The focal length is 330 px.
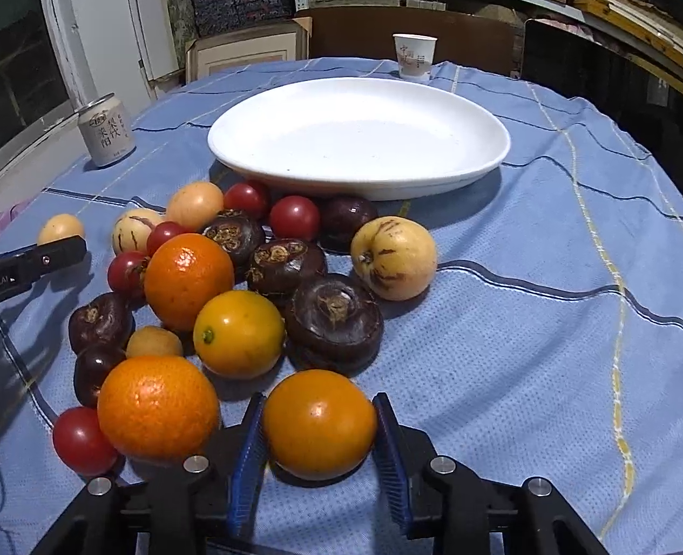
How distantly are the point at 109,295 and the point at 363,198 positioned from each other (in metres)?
0.154

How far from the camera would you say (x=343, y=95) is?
346mm

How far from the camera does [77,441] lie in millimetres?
86

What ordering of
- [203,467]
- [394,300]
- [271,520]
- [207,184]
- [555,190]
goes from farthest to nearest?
[555,190]
[207,184]
[394,300]
[271,520]
[203,467]

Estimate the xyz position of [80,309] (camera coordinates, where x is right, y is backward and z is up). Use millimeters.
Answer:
(-146, -145, -13)

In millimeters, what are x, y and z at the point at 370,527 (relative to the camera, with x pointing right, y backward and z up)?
(11, -89, -84)

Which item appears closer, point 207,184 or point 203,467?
point 203,467

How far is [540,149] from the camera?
0.941 feet

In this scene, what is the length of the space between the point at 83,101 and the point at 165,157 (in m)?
1.302

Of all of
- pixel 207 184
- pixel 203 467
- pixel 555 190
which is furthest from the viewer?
pixel 555 190

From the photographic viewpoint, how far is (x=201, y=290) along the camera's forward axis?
13.2cm

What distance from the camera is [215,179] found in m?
0.262

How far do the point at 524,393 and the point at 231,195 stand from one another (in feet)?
0.652

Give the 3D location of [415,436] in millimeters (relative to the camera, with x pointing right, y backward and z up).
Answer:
(22, -85, -44)

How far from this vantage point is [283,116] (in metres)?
0.322

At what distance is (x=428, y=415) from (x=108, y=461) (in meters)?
0.131

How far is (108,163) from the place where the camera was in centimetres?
33.5

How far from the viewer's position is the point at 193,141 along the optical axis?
0.339 m

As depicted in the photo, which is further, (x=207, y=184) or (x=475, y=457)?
(x=207, y=184)

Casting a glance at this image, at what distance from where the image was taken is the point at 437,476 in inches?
2.57

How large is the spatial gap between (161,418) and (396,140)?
278 millimetres

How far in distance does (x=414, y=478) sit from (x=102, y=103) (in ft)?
1.520

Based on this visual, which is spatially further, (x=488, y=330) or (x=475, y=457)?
(x=488, y=330)
